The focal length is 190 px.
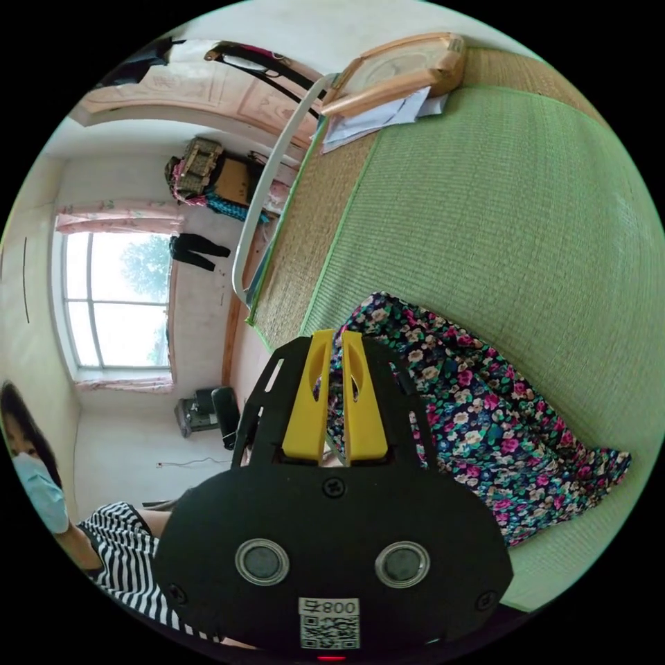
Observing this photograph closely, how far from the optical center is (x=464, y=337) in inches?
7.07

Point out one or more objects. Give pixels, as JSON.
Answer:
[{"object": "floral pants", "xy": [485, 429]}, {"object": "green woven mat", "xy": [499, 208]}]
